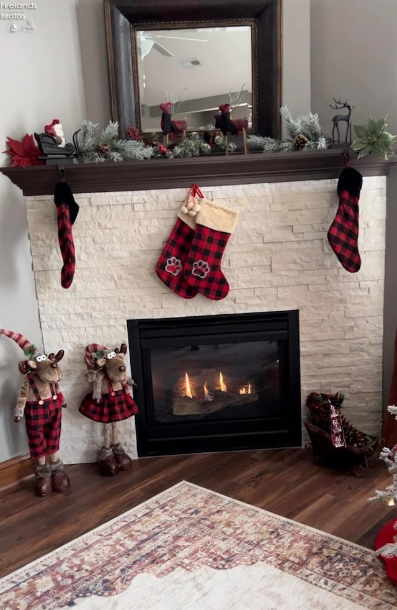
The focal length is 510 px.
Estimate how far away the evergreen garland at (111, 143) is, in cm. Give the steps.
Endpoints: (78, 149), (153, 148)
Physical span ≈ 32.8 cm
Span in the image = sqrt((153 - 78)^2 + (149 - 148)^2) = 75 px
Distance = focal length * physical span / span in the image = 510 * 32.8 / 75 = 223.0 cm
